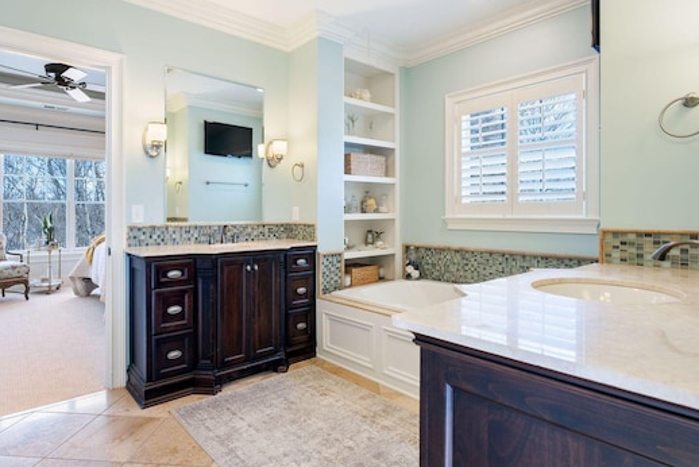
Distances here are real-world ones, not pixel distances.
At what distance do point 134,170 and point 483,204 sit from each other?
2797 mm

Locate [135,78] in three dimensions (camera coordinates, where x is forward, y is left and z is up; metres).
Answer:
(2.75, 1.51, 1.09)

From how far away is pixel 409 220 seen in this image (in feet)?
13.5

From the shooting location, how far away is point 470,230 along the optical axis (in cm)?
366

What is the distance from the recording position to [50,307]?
4750 mm

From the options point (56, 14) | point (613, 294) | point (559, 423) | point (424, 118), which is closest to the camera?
point (559, 423)

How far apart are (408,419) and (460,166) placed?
7.37ft

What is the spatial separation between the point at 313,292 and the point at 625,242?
213cm

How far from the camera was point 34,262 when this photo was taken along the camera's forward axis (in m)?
5.88

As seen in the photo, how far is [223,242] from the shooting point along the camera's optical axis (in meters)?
3.26

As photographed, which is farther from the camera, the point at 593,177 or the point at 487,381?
the point at 593,177

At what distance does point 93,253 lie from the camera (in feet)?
16.5

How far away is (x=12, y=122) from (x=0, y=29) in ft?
13.9

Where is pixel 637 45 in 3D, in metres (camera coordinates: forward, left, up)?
(1.90, -1.28, 0.84)

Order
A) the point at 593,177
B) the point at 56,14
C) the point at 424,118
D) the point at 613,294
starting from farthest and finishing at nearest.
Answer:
the point at 424,118 > the point at 593,177 > the point at 56,14 > the point at 613,294

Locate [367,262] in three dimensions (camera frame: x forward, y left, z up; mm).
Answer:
(4202, -177, -301)

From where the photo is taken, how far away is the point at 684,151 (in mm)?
1806

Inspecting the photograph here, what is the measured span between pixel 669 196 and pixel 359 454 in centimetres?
183

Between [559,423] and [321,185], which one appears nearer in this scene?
[559,423]

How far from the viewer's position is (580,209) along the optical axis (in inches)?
119

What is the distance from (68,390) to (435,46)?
13.3ft

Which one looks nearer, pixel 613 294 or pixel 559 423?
pixel 559 423

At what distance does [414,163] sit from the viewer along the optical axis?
4.04 metres
